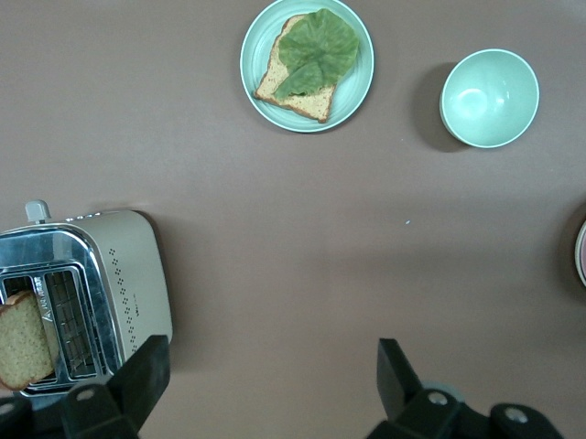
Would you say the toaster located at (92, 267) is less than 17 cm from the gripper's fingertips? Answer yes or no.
no
